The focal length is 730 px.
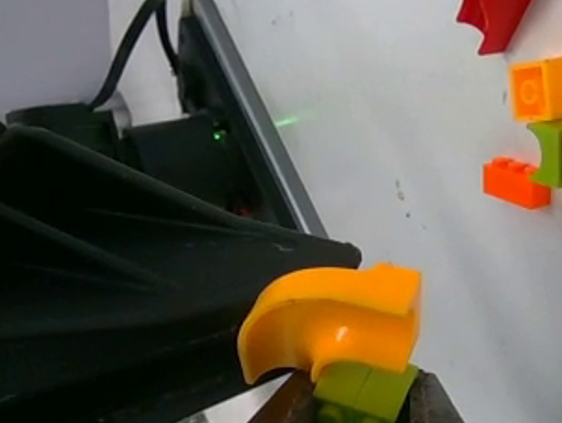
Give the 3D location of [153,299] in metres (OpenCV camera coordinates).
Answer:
(-0.023, 0.017, 0.140)

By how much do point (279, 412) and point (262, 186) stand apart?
32.2cm

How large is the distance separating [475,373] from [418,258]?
0.053 m

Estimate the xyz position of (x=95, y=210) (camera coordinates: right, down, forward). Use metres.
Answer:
(-0.039, 0.000, 0.165)

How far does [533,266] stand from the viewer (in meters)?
0.227

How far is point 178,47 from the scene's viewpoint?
20.59 inches

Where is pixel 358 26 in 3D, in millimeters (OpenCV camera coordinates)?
(32, -74, 304)

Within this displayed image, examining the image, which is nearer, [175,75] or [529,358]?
[529,358]

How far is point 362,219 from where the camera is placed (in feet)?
1.123

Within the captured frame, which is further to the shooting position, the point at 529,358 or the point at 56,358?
the point at 529,358

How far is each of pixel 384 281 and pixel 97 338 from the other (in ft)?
0.165

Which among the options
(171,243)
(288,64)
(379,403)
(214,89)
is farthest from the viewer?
(214,89)

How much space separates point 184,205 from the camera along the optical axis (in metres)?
0.158

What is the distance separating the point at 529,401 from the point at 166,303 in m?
0.160

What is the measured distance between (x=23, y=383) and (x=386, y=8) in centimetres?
20.5

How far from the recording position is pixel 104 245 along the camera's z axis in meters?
0.157

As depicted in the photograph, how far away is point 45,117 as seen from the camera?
41.7 centimetres

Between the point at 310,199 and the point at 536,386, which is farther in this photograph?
the point at 310,199

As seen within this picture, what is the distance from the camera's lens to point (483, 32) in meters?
0.219

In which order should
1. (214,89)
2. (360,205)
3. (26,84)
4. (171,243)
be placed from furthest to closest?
1. (26,84)
2. (214,89)
3. (360,205)
4. (171,243)

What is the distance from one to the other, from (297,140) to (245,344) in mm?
271

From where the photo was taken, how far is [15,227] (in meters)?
0.146

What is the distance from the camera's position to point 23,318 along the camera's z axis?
5.52 inches
